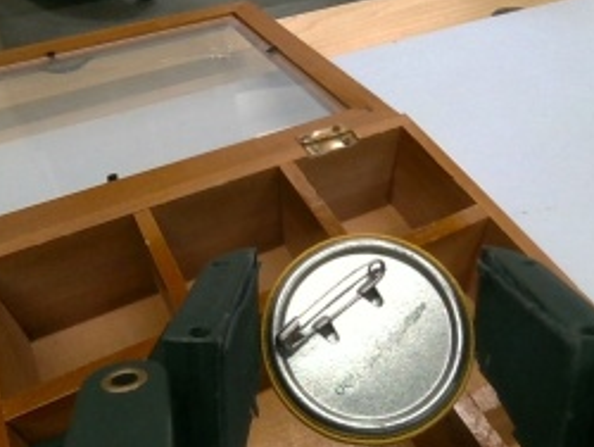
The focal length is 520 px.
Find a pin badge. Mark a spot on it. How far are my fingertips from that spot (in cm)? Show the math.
Where the fingertips would meet: pixel (358, 293), depth ≈ 11.4 cm
Pin badge: pixel (364, 338), depth ≈ 9.4 cm
Forward = object depth - fingertip depth = 9.4 - 11.4 = -2.0 cm
Right of the fingertips ≈ 0.0 cm
Down from the fingertips ≈ 0.7 cm
Straight-line distance = sqrt(forward^2 + right^2 + down^2) = sqrt((-2.0)^2 + 0.0^2 + 0.7^2) = 2.1 cm
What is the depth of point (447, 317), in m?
0.096
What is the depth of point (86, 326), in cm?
22.5
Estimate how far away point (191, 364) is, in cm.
6.8
